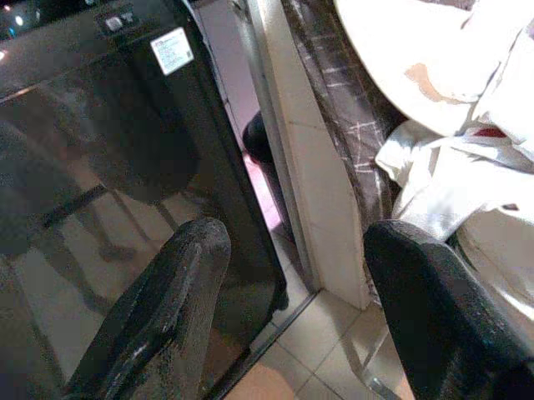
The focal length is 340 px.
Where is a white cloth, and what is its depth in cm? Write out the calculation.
Location: (451, 178)
Edges: (388, 173), (517, 196)
Span in the image = sqrt((517 - 388)^2 + (196 - 173)^2) = 131 px
Physical span: about 11.6 cm
Depth = focal length * physical span / span in the image = 340 * 11.6 / 131 = 30.1 cm
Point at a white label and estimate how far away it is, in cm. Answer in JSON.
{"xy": [171, 47], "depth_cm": 47.7}
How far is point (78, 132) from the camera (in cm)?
42.3
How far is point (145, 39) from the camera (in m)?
0.448
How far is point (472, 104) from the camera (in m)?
0.280
